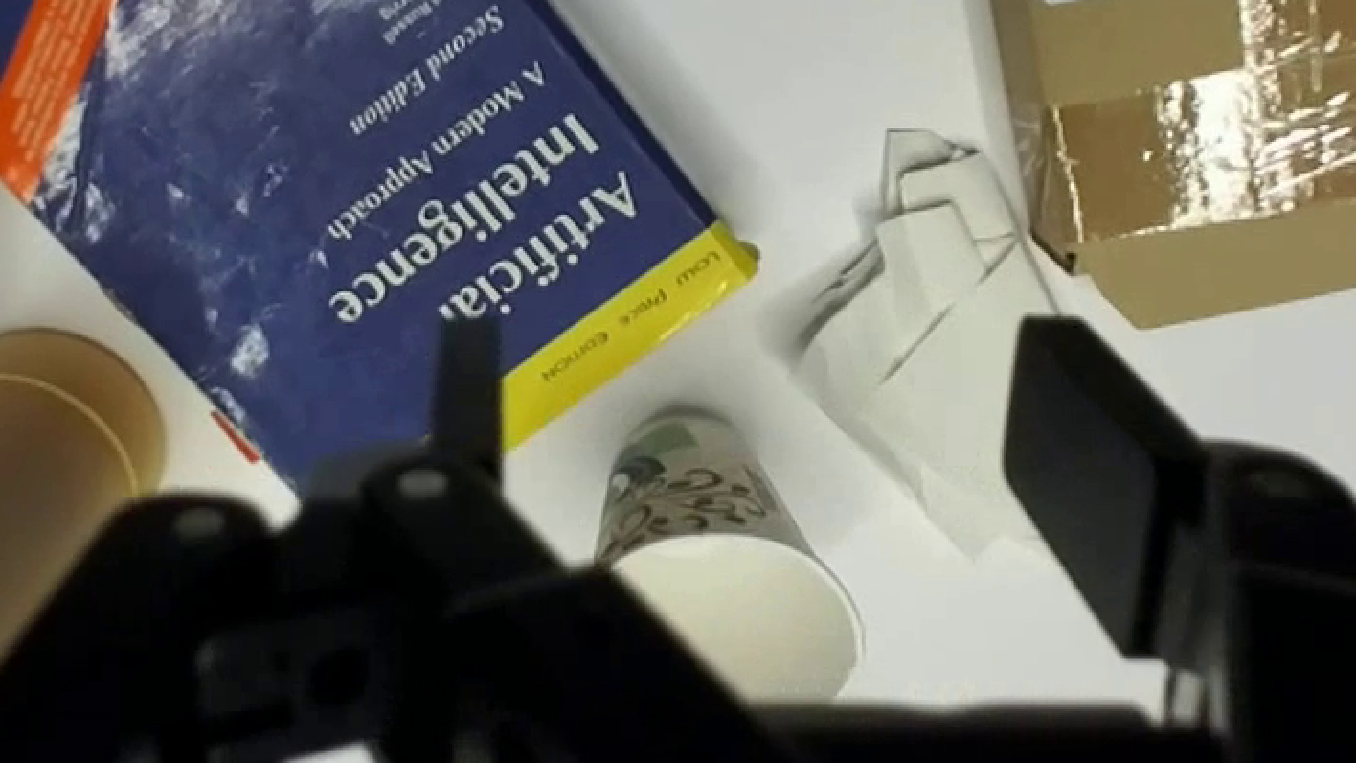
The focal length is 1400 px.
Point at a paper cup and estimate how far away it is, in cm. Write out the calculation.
Location: (726, 583)
Edge pixels: (619, 454), (854, 668)
Apparent span = sqrt((854 - 619)**2 + (668 - 454)**2) = 318 px
Actual span ~ 11.2 cm
Distance from the camera = focal length * actual span / apparent span = 1400 * 11.2 / 318 = 49.3 cm
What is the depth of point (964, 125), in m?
0.505
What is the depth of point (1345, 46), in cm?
44.3
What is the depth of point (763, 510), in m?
0.458
